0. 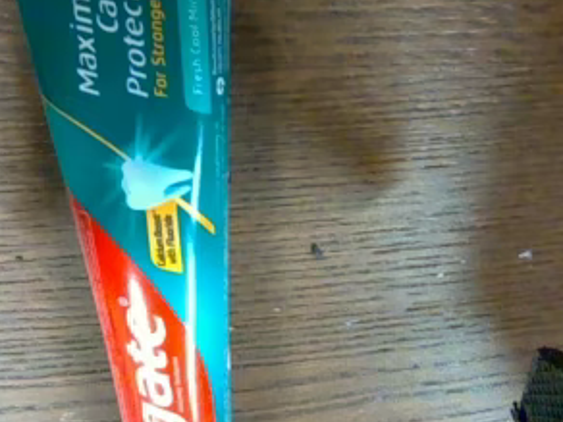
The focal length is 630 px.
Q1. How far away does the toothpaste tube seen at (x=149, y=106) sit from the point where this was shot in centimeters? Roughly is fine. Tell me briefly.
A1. About 8 cm from the camera.

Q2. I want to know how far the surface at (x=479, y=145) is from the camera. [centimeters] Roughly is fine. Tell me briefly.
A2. That's 11 cm.

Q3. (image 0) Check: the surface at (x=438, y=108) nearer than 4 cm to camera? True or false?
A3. false

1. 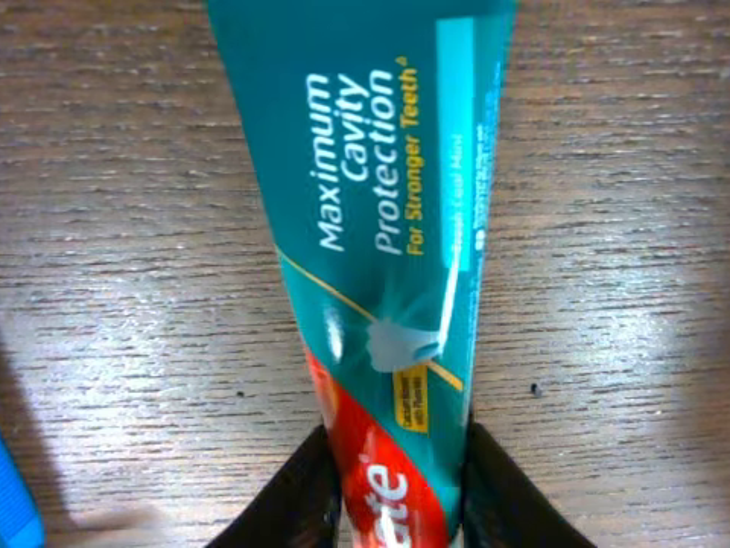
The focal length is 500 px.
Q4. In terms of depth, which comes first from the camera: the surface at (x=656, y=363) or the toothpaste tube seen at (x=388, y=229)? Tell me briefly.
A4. Going with the toothpaste tube seen at (x=388, y=229).

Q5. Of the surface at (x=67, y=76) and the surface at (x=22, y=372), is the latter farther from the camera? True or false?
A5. true

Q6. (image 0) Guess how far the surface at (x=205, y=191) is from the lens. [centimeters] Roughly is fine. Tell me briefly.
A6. I'd say 9 cm.

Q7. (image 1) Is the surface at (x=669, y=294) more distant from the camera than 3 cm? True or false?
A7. true

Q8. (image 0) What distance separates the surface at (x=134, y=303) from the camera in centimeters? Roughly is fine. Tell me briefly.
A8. I'd estimate 10 cm.

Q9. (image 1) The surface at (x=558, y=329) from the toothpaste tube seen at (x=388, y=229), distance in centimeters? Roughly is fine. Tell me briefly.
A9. roughly 4 cm

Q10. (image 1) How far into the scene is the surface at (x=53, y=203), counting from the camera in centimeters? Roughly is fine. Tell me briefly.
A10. Somewhere near 7 cm.

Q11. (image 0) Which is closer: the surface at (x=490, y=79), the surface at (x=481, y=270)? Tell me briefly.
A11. Closer: the surface at (x=490, y=79)

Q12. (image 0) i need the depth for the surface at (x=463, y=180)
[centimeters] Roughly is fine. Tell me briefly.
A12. It's 11 cm away.

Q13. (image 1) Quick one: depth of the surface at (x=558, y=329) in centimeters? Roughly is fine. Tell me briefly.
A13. Somewhere near 8 cm.

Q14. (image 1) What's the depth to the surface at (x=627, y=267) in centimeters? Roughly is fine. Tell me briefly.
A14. 7 cm or so.

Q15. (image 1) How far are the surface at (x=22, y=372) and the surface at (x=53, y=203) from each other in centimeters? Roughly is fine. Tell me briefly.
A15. Around 4 cm.

